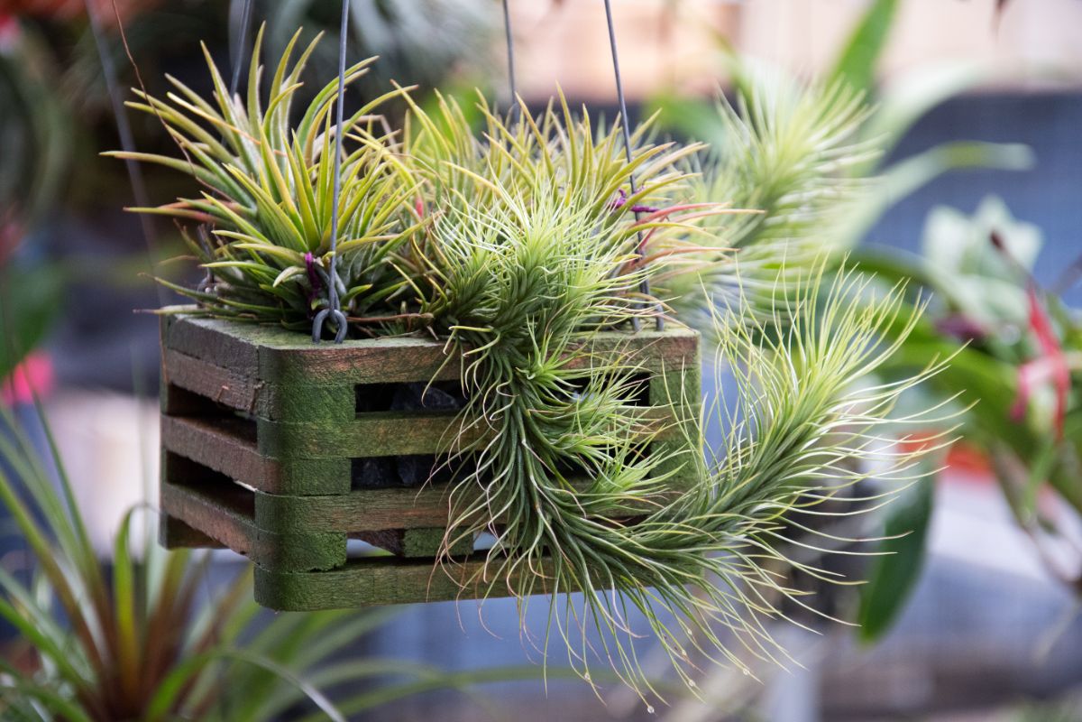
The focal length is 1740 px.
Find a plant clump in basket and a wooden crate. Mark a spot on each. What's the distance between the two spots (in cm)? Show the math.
Plant clump in basket: pixel (536, 325), depth ≈ 57.2 cm
Wooden crate: pixel (325, 444), depth ≈ 56.5 cm
Offset across the image ≈ 7.9 cm
Depth offset = 57.2 - 56.5 = 0.7 cm
Distance = √(offset across the image² + depth offset²) = √(7.9² + 0.7²) = 7.9 cm
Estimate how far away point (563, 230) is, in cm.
56.4
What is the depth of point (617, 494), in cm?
57.4
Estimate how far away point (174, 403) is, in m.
0.649
